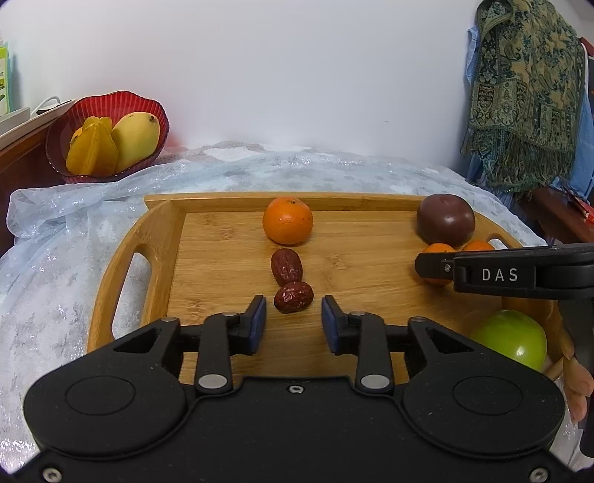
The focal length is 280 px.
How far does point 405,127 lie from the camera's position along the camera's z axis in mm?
602

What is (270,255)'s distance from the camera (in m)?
0.225

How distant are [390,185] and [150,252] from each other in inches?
13.43

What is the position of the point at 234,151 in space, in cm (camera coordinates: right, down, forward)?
(-11.0, -15.0, 48.0)

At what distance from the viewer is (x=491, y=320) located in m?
0.131

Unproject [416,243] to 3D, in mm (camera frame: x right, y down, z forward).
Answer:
(122, 9, 260)

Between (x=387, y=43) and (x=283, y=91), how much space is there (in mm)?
259

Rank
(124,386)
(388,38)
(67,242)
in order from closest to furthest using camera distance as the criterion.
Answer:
(124,386), (67,242), (388,38)

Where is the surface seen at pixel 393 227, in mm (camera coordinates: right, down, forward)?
(103, -6, 278)

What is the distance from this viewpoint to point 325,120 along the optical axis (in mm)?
564

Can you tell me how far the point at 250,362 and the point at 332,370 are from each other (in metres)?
0.048

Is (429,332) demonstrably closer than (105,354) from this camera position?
No

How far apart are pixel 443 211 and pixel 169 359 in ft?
0.841

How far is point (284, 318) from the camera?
176 mm

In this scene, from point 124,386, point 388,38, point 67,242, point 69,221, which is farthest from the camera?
point 388,38

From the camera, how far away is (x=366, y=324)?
93 millimetres

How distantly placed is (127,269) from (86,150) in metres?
0.245

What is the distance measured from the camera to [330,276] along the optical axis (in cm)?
21.3

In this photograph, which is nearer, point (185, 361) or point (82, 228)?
point (185, 361)

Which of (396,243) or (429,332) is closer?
(429,332)

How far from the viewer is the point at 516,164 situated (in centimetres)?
54.1

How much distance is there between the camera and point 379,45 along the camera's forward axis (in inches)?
18.70

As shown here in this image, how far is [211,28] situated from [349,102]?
33.1 cm
